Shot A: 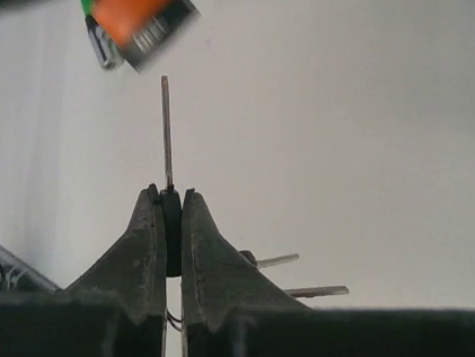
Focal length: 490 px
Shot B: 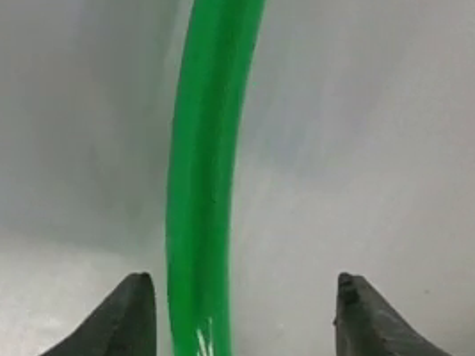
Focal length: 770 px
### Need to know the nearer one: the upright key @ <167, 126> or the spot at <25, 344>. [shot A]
the spot at <25, 344>

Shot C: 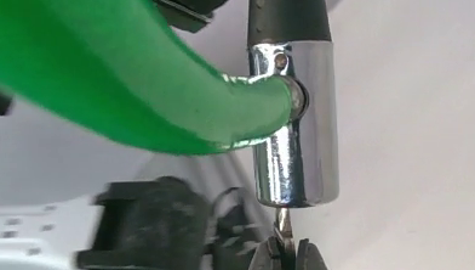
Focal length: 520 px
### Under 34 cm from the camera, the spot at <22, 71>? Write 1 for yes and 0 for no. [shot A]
0

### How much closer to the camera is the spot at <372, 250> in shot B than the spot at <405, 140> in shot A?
8.0 cm

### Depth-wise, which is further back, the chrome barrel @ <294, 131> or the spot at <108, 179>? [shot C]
the spot at <108, 179>

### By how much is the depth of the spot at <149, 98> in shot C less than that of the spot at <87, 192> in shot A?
43.0 cm

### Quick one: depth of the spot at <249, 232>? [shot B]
16.8 cm

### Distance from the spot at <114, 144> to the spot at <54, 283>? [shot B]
3.2 cm

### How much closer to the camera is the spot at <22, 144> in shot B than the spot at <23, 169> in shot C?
53.0 cm

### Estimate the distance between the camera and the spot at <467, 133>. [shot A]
24.0 cm

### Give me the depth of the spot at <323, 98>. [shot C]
12.2 cm

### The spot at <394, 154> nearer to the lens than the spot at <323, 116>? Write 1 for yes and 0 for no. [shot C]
0

